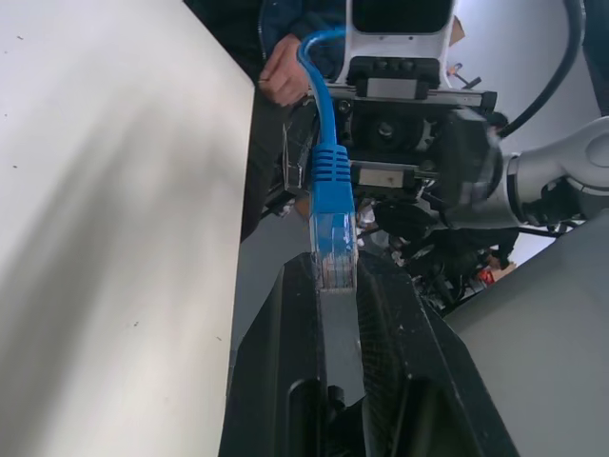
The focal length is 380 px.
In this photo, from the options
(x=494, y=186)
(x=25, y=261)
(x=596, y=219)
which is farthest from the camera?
(x=596, y=219)

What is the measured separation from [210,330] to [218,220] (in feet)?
0.354

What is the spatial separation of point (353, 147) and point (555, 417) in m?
0.182

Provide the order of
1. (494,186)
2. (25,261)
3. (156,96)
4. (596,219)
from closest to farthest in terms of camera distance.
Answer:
(494,186) → (25,261) → (596,219) → (156,96)

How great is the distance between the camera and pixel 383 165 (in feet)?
0.545

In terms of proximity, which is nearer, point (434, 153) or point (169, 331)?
point (434, 153)

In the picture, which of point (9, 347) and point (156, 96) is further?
point (156, 96)

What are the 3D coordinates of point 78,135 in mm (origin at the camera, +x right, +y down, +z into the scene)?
(-147, -61, 242)

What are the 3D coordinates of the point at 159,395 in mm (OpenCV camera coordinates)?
(-77, 88, 198)

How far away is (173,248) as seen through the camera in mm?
264

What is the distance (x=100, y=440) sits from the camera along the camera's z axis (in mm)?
164

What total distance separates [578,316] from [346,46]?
0.647 ft

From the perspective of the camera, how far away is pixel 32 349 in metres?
0.159

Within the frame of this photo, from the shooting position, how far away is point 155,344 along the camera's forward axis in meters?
0.212

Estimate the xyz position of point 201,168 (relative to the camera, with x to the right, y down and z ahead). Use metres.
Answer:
(-0.096, -0.057, 0.348)

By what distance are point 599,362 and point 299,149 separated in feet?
0.648

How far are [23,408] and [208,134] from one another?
11.96 inches

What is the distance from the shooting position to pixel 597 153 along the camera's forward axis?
25.9 centimetres

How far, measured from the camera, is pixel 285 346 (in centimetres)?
6.2

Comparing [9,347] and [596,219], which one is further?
[596,219]

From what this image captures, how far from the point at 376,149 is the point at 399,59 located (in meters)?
0.043

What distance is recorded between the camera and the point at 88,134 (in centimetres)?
25.0

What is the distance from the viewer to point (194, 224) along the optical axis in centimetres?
29.8
